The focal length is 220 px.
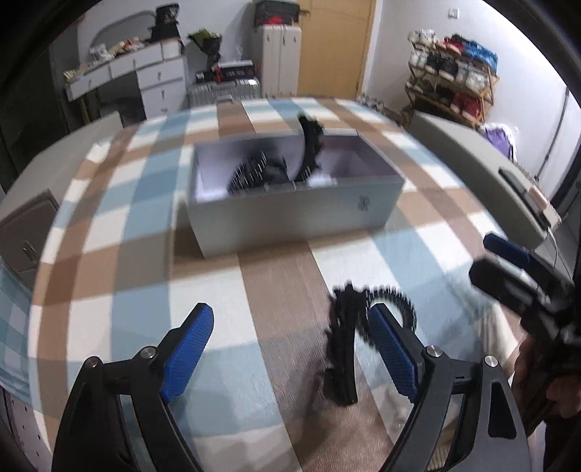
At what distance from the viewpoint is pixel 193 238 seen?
0.649 feet

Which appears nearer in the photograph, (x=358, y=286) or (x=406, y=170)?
(x=358, y=286)

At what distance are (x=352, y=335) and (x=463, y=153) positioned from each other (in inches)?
17.46

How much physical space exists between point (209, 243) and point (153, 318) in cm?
7.8

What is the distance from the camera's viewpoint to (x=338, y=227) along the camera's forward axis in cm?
20.0

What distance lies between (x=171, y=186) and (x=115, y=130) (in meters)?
0.404

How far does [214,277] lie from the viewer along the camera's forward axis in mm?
175

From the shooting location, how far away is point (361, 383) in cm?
13.0

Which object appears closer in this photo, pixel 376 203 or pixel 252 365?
pixel 252 365

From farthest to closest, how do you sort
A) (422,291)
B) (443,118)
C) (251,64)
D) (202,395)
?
(443,118), (251,64), (422,291), (202,395)

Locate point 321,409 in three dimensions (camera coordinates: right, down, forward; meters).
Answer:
(0.020, 0.106, 0.119)

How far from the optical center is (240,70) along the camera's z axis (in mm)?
1020

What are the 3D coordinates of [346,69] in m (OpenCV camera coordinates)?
(0.581, -1.857, 1.720)

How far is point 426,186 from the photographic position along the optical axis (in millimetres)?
284

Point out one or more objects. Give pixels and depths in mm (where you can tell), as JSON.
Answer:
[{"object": "box", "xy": [298, 214], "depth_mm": 170}, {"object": "bead bracelet", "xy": [249, 176]}, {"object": "hair clip", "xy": [311, 145], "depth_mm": 192}]

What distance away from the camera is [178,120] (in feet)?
1.294

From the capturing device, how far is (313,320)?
159 mm

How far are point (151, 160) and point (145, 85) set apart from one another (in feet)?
4.673
